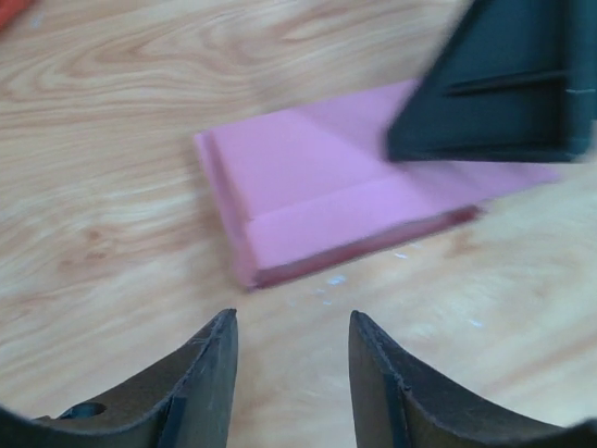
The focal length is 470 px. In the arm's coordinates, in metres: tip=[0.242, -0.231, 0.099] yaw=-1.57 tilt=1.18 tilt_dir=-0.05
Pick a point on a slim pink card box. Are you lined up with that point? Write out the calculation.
Slim pink card box: at (321, 203)
Spot straight below the gripper: (271, 350)
Error right in the picture ≈ 0.014 m
Error up in the picture ≈ 0.053 m
Picture right, in the arm's axes = (cos(yaw), sin(yaw)) = (cos(-1.57), sin(-1.57)) = (0.001, -1.000)
Picture up, in the arm's axes = (-sin(yaw), cos(yaw)) = (1.000, 0.001)
Move = error right * picture right + error up * picture up = 0.014 * (0.001, -1.000) + 0.053 * (1.000, 0.001) = (0.053, -0.014) m
New position = tip + move = (0.242, -0.231) + (0.053, -0.014) = (0.295, -0.245) m
Distance to move = sqrt(0.053^2 + (-0.014)^2) = 0.055 m
Lined up (within 0.02 m)? 0.055 >= 0.02, so no
